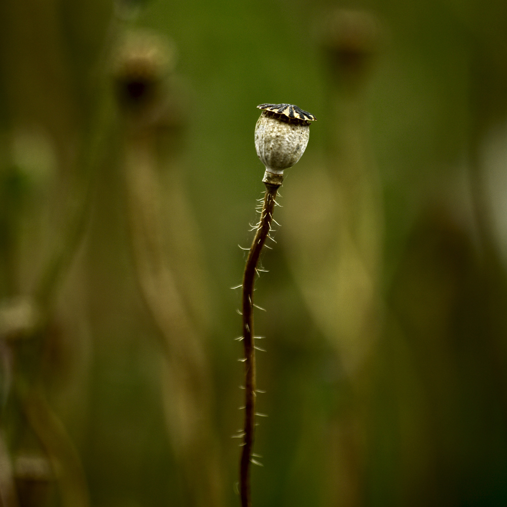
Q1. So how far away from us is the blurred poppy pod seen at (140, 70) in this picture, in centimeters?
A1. Roughly 22.7 centimeters.

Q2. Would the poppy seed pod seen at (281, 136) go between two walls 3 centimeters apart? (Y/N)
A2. Y.

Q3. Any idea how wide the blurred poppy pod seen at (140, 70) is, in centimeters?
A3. Roughly 1.4 centimeters.

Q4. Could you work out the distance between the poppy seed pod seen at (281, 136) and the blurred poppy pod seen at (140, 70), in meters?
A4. Roughly 0.091 meters.

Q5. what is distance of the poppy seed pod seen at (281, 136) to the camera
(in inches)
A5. Roughly 5.9 inches.

